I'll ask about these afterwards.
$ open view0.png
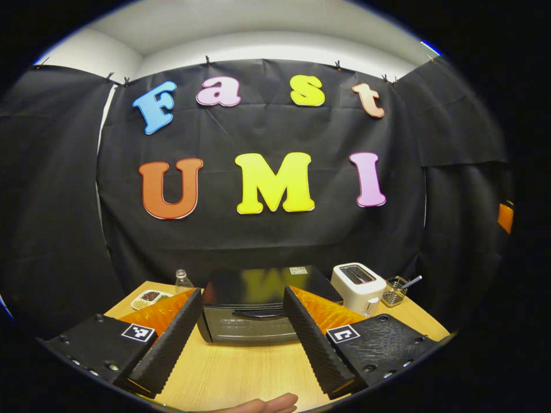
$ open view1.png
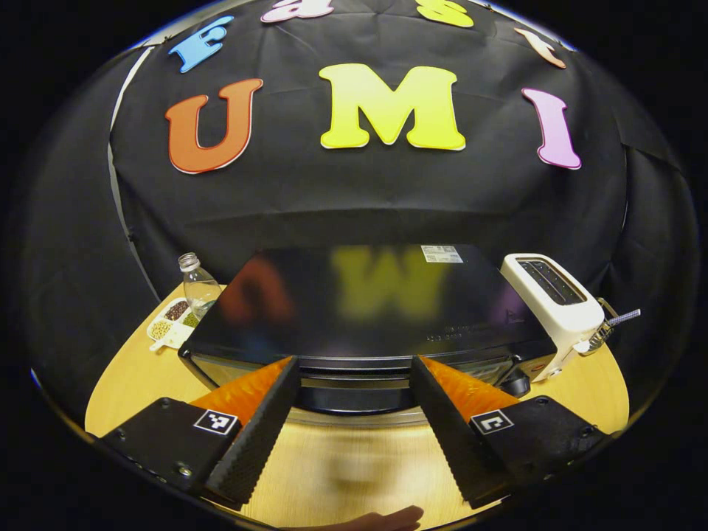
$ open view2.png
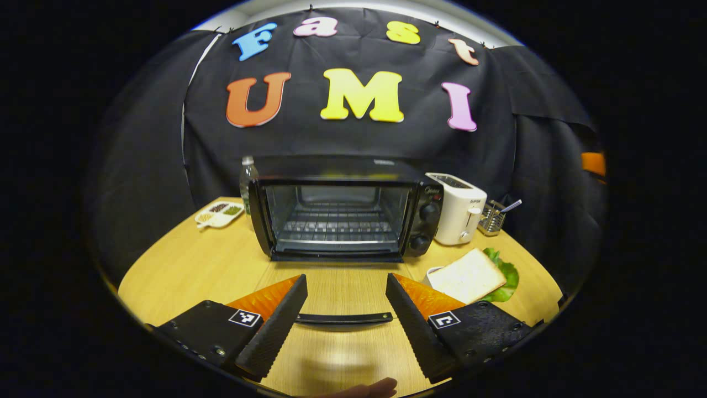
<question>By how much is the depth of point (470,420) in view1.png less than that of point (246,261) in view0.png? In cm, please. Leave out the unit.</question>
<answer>71.3</answer>
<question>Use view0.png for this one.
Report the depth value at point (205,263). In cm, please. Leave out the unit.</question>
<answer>74.5</answer>
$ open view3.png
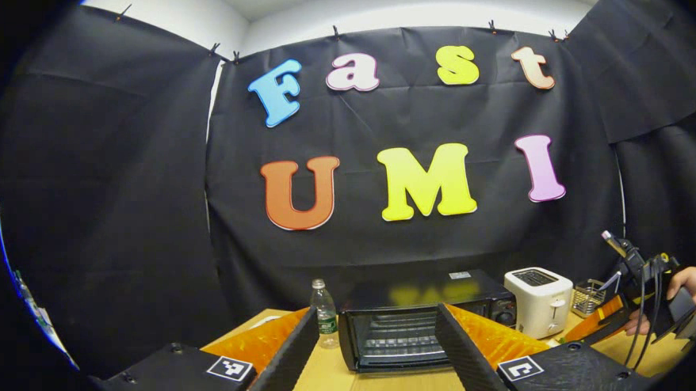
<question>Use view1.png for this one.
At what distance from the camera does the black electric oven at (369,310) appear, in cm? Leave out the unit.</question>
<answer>19.1</answer>
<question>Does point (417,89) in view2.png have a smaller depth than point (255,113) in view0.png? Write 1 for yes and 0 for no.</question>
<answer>1</answer>
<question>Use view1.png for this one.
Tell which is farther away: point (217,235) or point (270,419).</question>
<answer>point (217,235)</answer>
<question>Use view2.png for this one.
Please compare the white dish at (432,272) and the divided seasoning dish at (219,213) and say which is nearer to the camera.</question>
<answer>white dish</answer>
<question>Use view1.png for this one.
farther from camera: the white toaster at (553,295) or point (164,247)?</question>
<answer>point (164,247)</answer>
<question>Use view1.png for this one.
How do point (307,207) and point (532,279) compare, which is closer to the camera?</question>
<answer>point (532,279)</answer>
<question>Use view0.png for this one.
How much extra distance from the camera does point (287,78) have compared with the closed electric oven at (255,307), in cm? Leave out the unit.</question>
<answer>43.0</answer>
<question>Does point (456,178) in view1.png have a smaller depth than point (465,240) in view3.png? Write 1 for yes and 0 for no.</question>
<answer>1</answer>
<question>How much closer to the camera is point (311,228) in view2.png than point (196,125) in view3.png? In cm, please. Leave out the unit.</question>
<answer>54.2</answer>
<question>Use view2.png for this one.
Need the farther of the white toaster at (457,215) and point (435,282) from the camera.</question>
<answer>white toaster at (457,215)</answer>
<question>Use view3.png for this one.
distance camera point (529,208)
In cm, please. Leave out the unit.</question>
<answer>71.6</answer>
